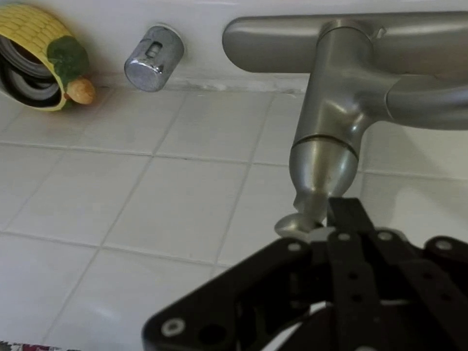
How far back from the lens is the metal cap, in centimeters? 36.1 cm
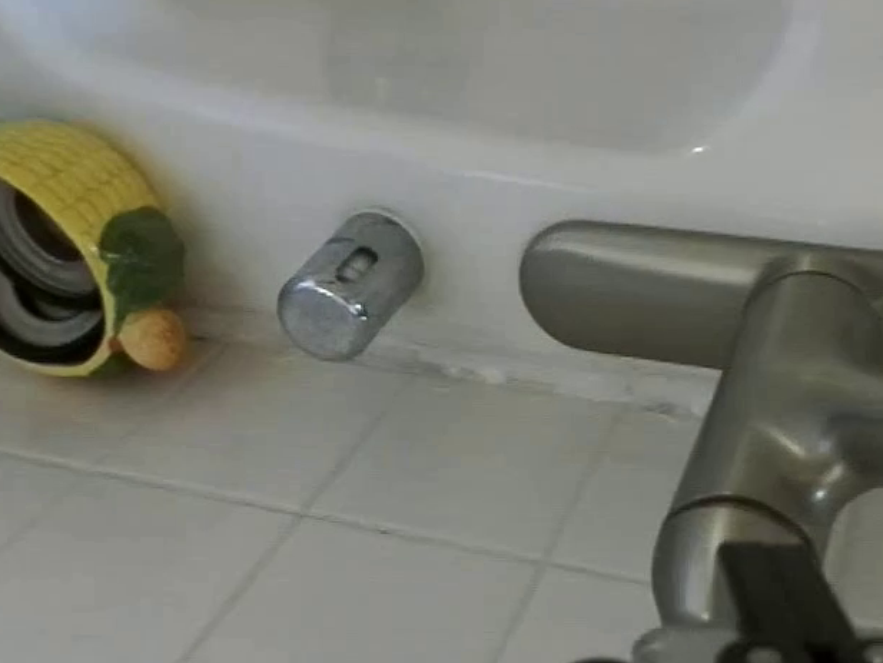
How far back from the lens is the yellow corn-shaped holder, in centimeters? 44.9 cm
